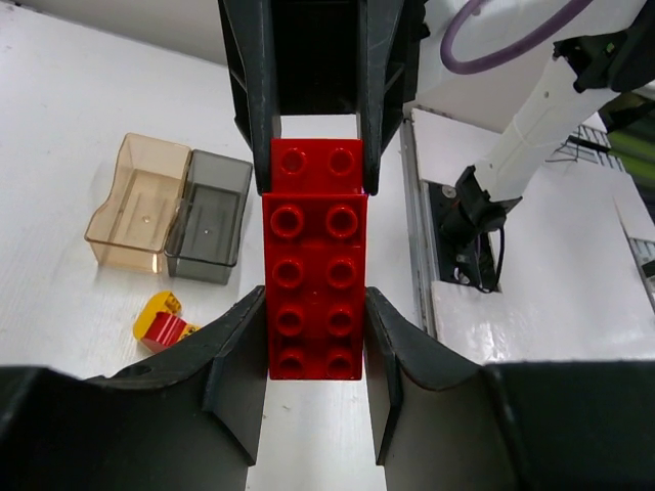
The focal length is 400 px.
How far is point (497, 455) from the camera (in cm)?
3.5
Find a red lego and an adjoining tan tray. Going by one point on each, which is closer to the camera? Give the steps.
Red lego: at (314, 209), depth ≈ 12.3 cm
Adjoining tan tray: at (126, 234), depth ≈ 49.9 cm
Comparison: 12.3 < 49.9
Closer to the camera: red lego
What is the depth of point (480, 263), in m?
0.677
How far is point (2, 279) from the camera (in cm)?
43.0
